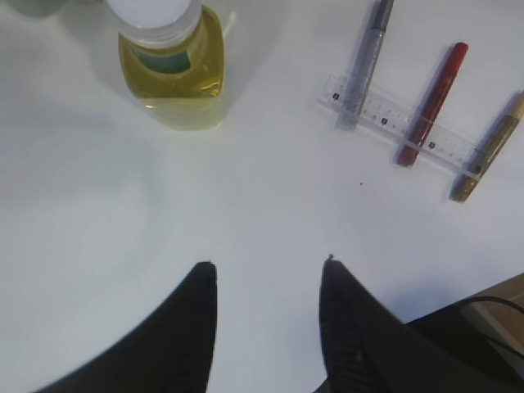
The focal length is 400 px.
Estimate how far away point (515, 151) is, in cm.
39.7
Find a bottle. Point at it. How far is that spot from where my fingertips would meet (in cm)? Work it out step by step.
Where the fingertips would meet: at (269, 289), depth: about 12.0 cm
Bottle: at (169, 40), depth: about 17.4 cm
Forward = object depth - fingertip depth = 17.4 - 12.0 = 5.4 cm
Right of the fingertips: about -4.2 cm
Down from the fingertips: about -9.3 cm
Total distance = sqrt(forward^2 + right^2 + down^2) = sqrt(5.4^2 + (-4.2)^2 + (-9.3)^2) = 11.5 cm
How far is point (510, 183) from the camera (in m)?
0.397
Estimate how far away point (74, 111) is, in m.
0.357
